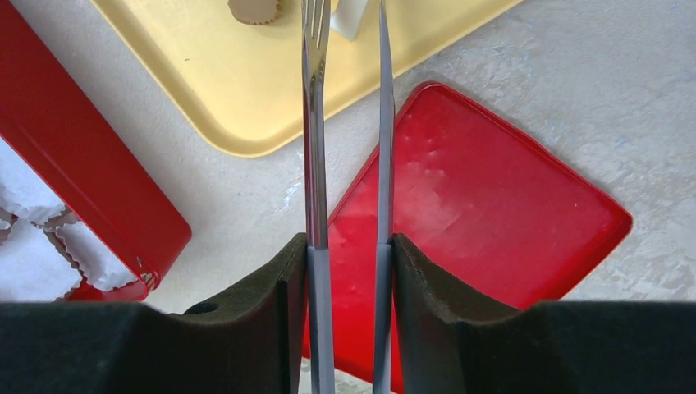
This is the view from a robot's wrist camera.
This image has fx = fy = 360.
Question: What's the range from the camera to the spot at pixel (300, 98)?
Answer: Approx. 0.221 m.

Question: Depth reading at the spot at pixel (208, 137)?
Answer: Approx. 0.218 m.

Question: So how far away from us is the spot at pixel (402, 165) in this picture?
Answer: Approx. 0.243 m.

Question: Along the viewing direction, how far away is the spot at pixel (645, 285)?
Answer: Approx. 0.304 m.

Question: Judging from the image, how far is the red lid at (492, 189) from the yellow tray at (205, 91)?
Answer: Approx. 0.202 m.

